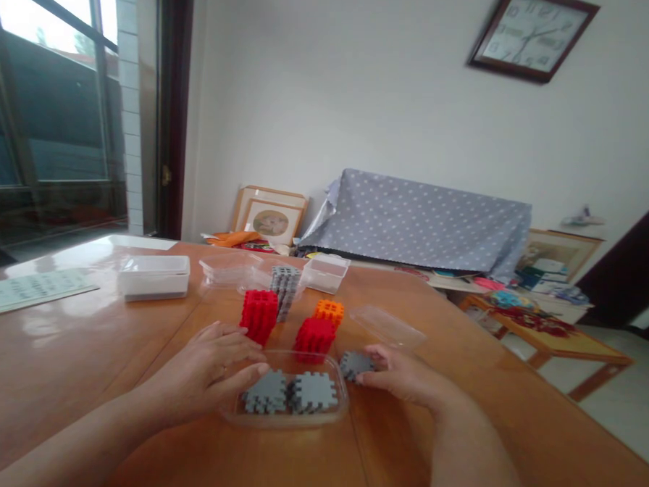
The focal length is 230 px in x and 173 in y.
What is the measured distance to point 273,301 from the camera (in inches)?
14.76

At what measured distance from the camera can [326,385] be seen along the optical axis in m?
0.33

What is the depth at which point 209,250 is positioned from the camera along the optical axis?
0.79 m

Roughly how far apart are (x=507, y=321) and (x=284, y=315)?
1473 millimetres

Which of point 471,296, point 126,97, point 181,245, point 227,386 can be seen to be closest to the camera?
point 227,386

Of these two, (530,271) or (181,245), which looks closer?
(181,245)

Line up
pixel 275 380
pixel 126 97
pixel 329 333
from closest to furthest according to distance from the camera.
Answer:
pixel 275 380, pixel 329 333, pixel 126 97

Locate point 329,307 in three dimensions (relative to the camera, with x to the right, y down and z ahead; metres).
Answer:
(0.007, 0.171, 0.468)

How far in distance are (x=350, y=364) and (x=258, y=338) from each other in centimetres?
16.7

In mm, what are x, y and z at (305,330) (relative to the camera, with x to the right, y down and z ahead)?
(-35, 196, 390)

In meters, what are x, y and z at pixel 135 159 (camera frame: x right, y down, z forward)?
(-1.095, -0.643, 1.261)

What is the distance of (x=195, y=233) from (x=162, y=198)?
0.54 m

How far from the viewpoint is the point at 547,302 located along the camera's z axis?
1844mm

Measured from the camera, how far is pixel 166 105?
1.13m

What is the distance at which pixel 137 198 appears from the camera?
1.35 meters

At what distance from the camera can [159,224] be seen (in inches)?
55.19

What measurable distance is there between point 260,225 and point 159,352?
139.3 cm

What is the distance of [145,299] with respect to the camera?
487 millimetres

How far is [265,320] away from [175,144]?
142.3 centimetres

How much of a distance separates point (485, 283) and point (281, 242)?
5.127 feet

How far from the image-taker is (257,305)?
14.08 inches

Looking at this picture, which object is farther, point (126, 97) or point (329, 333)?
point (126, 97)

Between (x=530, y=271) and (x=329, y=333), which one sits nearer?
(x=329, y=333)
